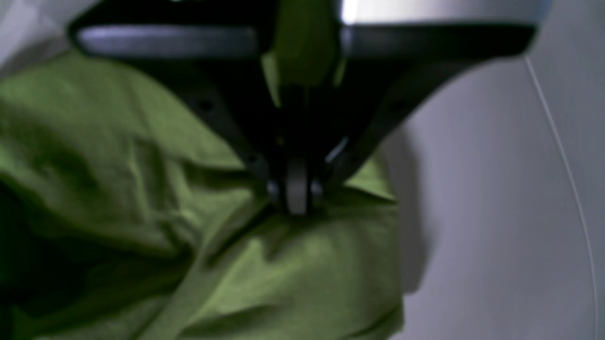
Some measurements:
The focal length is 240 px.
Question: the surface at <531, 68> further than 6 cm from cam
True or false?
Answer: True

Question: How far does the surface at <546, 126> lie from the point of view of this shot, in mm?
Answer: 120 mm

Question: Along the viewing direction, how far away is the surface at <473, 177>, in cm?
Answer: 12.1 cm

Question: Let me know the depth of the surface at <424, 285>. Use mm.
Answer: 127 mm

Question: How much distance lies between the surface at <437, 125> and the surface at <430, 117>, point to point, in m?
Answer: 0.005 m

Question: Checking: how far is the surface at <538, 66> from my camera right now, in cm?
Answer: 11.6 cm

